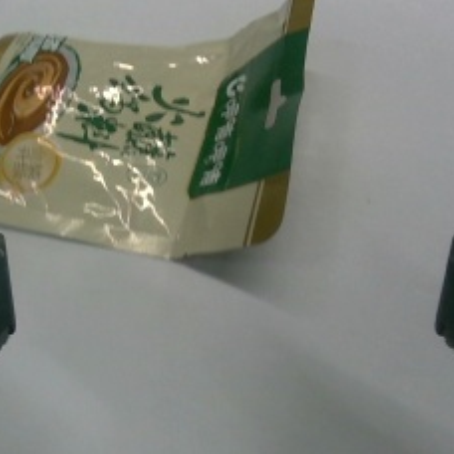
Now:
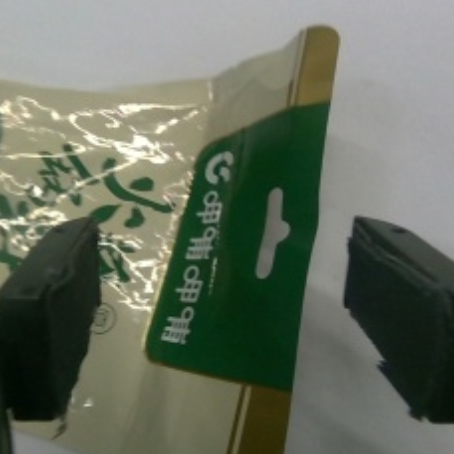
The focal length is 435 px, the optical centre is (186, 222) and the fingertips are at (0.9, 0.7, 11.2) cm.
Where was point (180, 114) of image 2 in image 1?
[206, 60]
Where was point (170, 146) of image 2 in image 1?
[200, 79]
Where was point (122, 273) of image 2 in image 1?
[170, 152]
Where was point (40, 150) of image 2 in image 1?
[109, 79]
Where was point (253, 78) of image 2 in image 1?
[258, 29]
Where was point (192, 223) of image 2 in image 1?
[218, 120]
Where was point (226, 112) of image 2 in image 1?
[239, 55]
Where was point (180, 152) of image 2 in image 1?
[207, 82]
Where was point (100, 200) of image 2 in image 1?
[151, 109]
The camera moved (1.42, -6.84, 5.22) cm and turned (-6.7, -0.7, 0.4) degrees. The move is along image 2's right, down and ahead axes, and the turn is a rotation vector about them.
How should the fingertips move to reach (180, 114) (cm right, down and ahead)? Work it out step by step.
Match in image 1: (206, 60)
Lens distortion: small
Corrected for the turn = (206, 60) rotated by (6.7, 0.7, -0.4) degrees = (211, -1)
Parallax in y = -1 - 114 = -115 px
Pixels from centre = -1 - 222 = -223 px
Depth = (focal length * move down - pixels from centre * move ahead) / parallax = (435 * (-6.84) - (-223) * 5.22) / (-115) = (-2975.4 - (-1164.06)) / (-115) = -1811.34 / (-115) = 15.8 cm
Right of the camera = (x - centre x) * depth / focal length = (180 - 186) * 15.8 / 435 = -0.2 cm
Down from the camera = (y - centre y) * depth / focal length = (114 - 222) * 15.8 / 435 = -3.9 cm
From the fingertips = (right, down, depth) - fingertips = (-0.2, -3.9, 15.8) - (0.9, 0.7, 11.2) = (-1.1, -4.6, 4.6) cm
Would closing now pinch that exact spot? no
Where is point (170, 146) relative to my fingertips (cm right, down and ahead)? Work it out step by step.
Match in image 1: (200, 79)
Lens distortion: small
Corrected for the turn = (200, 79) rotated by (6.7, 0.7, -0.4) degrees = (205, 20)
Parallax in y = 20 - 146 = -126 px
Pixels from centre = 20 - 222 = -202 px
Depth = (focal length * move down - pixels from centre * move ahead) / parallax = (435 * (-6.84) - (-202) * 5.22) / (-126) = (-2975.4 - (-1054.44)) / (-126) = -1920.96 / (-126) = 15.2 cm
Right of the camera = (x - centre x) * depth / focal length = (170 - 186) * 15.2 / 435 = -0.6 cm
Down from the camera = (y - centre y) * depth / focal length = (146 - 222) * 15.2 / 435 = -2.7 cm
From the fingertips = (right, down, depth) - fingertips = (-0.6, -2.7, 15.2) - (0.9, 0.7, 11.2) = (-1.5, -3.4, 4.0) cm
Would closing now pinch that exact spot? no
